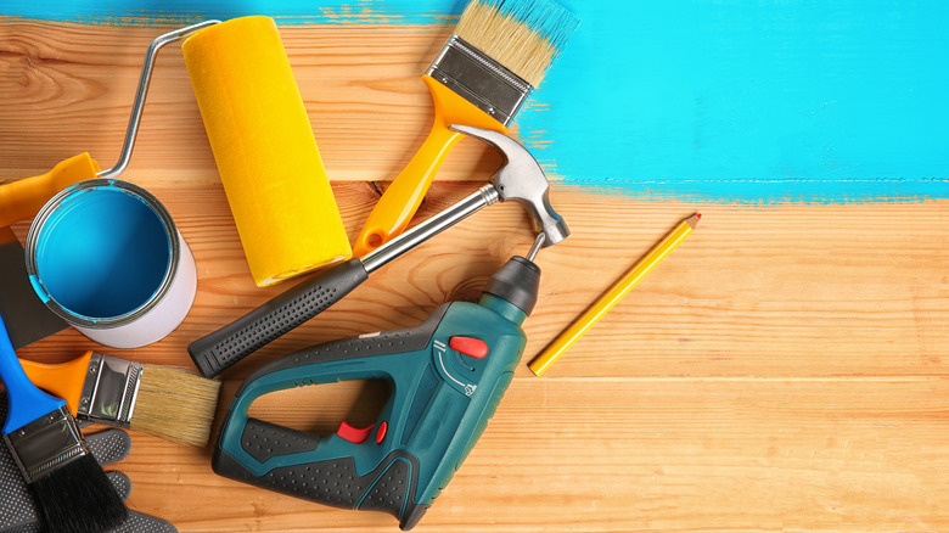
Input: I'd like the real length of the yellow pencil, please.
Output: 18.4 cm
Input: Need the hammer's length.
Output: 30.1 cm
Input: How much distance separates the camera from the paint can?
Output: 57.0 cm
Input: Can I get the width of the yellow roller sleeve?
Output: 6.9 cm
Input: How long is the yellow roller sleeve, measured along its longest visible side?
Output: 18.7 cm
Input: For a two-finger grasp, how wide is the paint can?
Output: 10.6 cm
